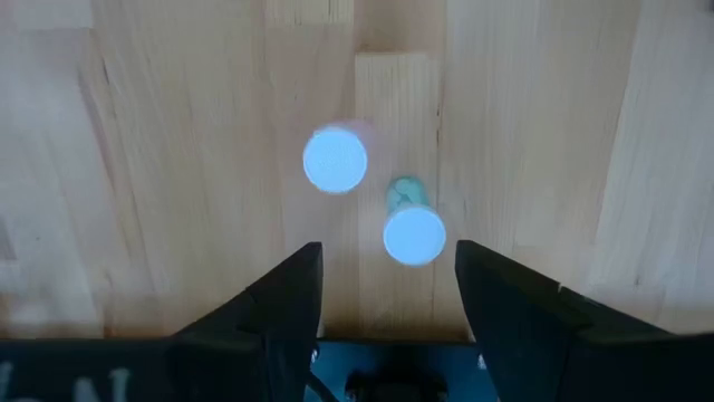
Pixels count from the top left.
In the end effector frame, what up/down move lines me up with the pinkish bottle located at (x=334, y=160)? Answer in a sentence.
=> It's 1.9cm up.
The gripper needs to line up with the greenish white-capped bottle located at (x=413, y=228); what side-to-side move does that take? Tell me briefly.
=> 1.4cm to the right, roughly.
How far ahead, along the approach direction, is the greenish white-capped bottle located at (x=413, y=228) from the gripper fingers? Tell me briefly.
=> About 4.0cm.
Estimate how much forward motion is left before the fingertips draw even with the pinkish bottle located at (x=334, y=160). Answer in a sentence.
=> It's 4.5cm.
Which way is the pinkish bottle located at (x=334, y=160) from the gripper, left or right? Answer in a sentence.
=> It's left for the pinkish bottle located at (x=334, y=160).
